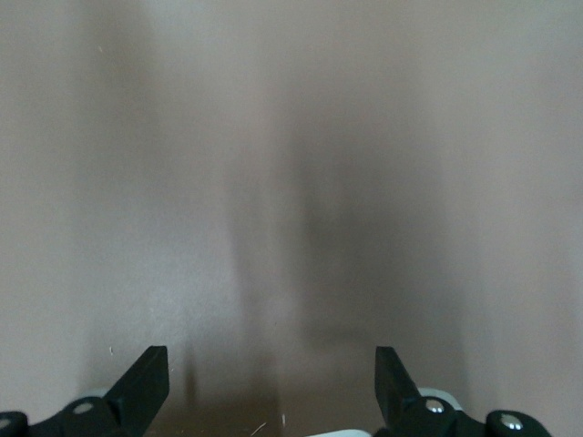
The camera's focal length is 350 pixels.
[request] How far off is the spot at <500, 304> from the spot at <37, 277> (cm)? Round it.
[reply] approximately 44 cm
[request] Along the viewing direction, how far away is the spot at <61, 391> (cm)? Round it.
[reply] approximately 30 cm
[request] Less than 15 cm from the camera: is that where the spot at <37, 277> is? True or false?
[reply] false
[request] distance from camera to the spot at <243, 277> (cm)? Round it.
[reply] approximately 33 cm
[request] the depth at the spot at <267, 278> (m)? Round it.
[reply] approximately 0.33 m
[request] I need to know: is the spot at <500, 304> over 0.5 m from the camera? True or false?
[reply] false
